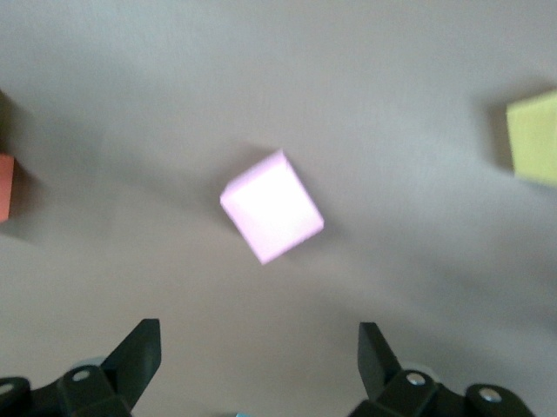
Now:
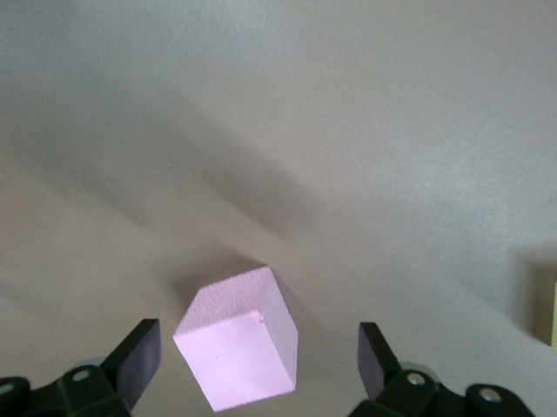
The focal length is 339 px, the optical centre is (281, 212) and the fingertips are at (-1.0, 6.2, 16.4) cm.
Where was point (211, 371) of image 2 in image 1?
[253, 224]
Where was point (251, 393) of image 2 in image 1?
[291, 236]
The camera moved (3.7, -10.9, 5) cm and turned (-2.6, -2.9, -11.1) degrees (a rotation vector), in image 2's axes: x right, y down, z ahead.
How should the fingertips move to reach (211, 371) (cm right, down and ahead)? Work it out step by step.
Same point in image 1: (253, 224)
Lens distortion: small
Without the rotation = (253, 224) rotated by (2.6, 2.9, 11.1) degrees = (270, 205)
Disparity in y = 205 - 371 = -166 px
Pixels from centre = 205 - 212 = -7 px
Depth = (focal length × move down - pixels from centre × move ahead) / disparity = (339 × (-10.9) - (-7) × 5) / (-166) = (-3695.1 - (-35)) / (-166) = -3660.1 / (-166) = 22.0 cm
Right of the camera ≈ -4.6 cm
Down from the camera ≈ 10.5 cm
From the fingertips = (right, down, depth) - fingertips = (-4.6, 10.5, 22.0) - (-1.0, 6.2, 16.4) = (-3.6, 4.3, 5.6) cm
Between the fingers? no
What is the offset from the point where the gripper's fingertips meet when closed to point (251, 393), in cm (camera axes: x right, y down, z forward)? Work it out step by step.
Same point in image 1: (291, 236)
Lens distortion: small
Without the rotation = (291, 236) rotated by (2.6, 2.9, 11.1) degrees = (305, 224)
Disparity in y = 224 - 393 = -169 px
Pixels from centre = 224 - 212 = 12 px
Depth = (focal length × move down - pixels from centre × move ahead) / disparity = (339 × (-10.9) - 12 × 5) / (-169) = (-3695.1 - 60) / (-169) = -3755.1 / (-169) = 22.2 cm
Right of the camera ≈ -1.9 cm
Down from the camera ≈ 12.0 cm
From the fingertips = (right, down, depth) - fingertips = (-1.9, 12.0, 22.2) - (-1.0, 6.2, 16.4) = (-0.9, 5.8, 5.8) cm
Between the fingers? no
